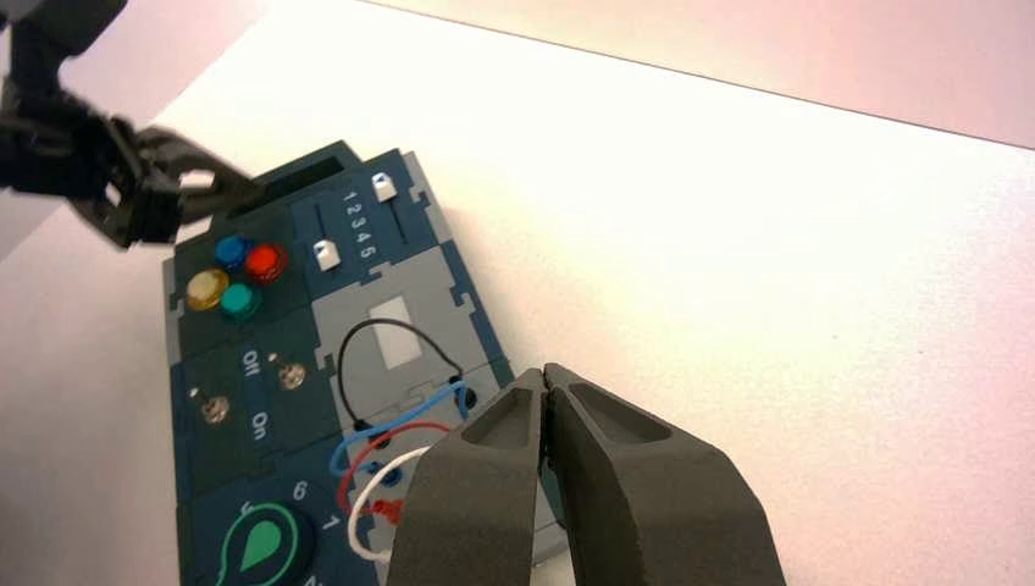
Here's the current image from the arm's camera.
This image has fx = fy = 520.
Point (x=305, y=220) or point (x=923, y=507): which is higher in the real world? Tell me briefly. Point (x=305, y=220) is higher.
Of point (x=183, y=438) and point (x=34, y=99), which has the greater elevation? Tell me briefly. It's point (x=34, y=99).
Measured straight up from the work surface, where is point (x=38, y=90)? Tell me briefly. Its height is 9.3 inches.
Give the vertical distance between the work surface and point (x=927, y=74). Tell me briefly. Its height is 1.9 inches.
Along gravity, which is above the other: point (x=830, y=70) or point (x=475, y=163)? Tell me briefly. It's point (x=830, y=70).
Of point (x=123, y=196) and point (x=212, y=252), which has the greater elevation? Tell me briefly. It's point (x=123, y=196).
